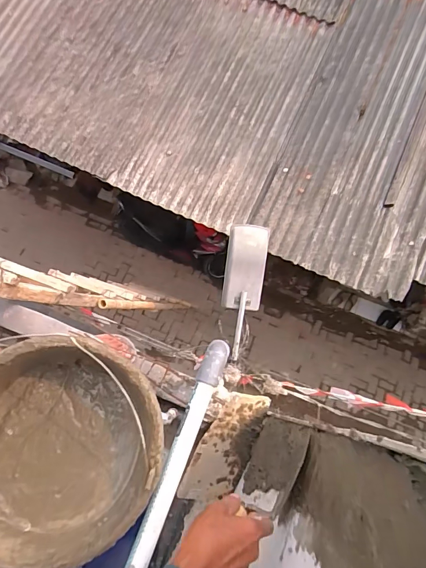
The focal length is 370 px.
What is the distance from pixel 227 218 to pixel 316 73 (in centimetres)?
115.9

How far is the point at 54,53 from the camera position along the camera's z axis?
2374mm

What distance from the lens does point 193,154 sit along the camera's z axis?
2330 millimetres

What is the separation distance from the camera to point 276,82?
2497 millimetres

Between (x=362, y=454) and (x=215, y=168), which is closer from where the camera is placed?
(x=362, y=454)

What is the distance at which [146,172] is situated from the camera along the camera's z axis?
231.1 cm

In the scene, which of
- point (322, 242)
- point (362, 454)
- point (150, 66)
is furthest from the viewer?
point (150, 66)

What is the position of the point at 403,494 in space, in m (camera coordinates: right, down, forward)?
(0.169, 0.187, 0.326)

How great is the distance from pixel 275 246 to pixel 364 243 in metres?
0.540

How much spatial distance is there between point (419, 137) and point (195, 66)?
150.2 cm

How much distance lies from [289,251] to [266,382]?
1.059m

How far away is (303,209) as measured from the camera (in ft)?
7.465

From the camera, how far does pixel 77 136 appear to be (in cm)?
231.9

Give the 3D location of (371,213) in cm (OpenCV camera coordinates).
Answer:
(97.5, -43.1, 225.9)

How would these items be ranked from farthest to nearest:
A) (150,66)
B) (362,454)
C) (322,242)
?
1. (150,66)
2. (322,242)
3. (362,454)

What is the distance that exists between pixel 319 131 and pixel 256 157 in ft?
1.521

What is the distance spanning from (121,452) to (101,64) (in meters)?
2.627

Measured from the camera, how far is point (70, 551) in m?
0.420

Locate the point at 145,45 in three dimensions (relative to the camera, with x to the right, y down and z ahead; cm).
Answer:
(-44.6, -158.0, 243.7)

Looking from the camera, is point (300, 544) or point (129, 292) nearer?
point (300, 544)

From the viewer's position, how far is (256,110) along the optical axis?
2.463 m

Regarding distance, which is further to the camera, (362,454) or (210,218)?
(210,218)

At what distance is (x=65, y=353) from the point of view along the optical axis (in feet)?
1.607
